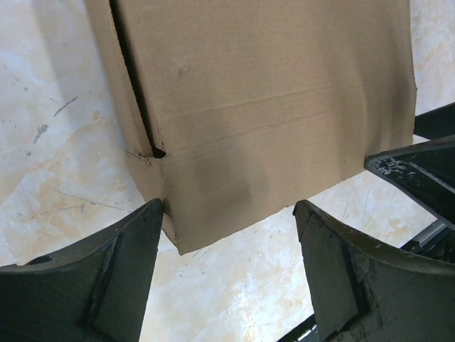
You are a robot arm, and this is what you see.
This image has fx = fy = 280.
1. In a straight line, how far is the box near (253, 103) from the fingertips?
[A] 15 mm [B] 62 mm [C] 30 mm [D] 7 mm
B
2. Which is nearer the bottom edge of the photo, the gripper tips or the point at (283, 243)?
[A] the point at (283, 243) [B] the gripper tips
A
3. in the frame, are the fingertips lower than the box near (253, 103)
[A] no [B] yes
B
